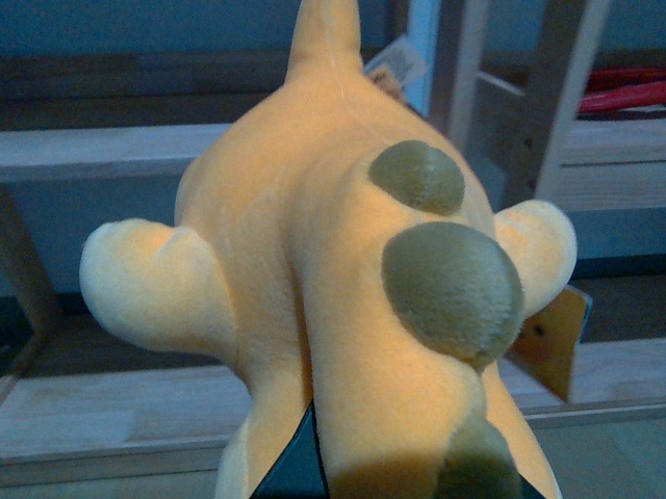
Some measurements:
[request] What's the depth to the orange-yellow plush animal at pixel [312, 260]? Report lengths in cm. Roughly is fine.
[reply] 8 cm
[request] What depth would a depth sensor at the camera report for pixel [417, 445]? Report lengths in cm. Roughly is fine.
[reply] 5 cm
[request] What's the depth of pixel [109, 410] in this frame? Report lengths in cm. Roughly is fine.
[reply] 66 cm
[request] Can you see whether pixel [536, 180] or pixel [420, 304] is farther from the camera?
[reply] pixel [536, 180]
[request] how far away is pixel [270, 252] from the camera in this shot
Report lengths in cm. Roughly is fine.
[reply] 11 cm
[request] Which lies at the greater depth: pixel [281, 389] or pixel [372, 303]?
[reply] pixel [281, 389]
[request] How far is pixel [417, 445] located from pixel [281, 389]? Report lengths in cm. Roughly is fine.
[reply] 7 cm
